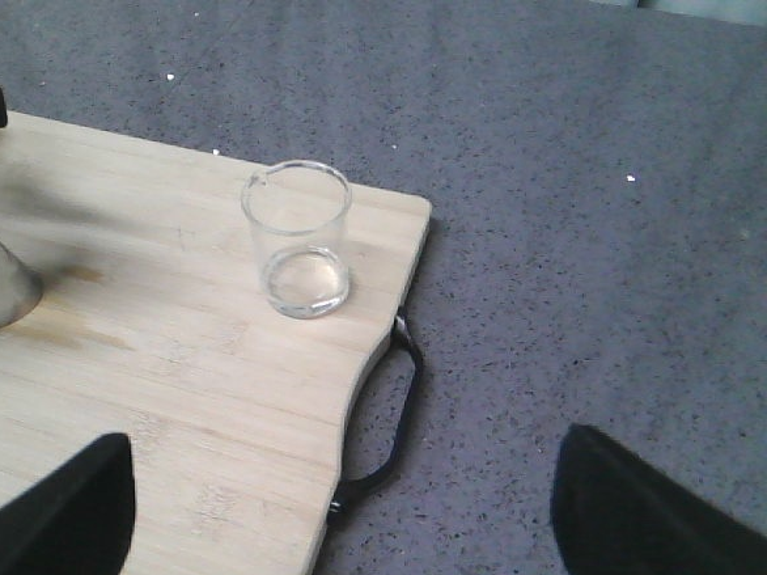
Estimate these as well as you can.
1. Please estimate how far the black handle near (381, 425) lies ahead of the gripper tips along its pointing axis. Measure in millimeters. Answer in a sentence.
The axial distance from the jaws to the black handle near (381, 425) is 157 mm.
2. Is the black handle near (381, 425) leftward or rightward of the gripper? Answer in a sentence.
Aligning the TCP with the black handle near (381, 425) requires a shift to the right.
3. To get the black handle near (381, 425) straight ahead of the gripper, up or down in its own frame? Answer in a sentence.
In the end effector's frame, pointing straight at the black handle near (381, 425) requires the gripper to move down.
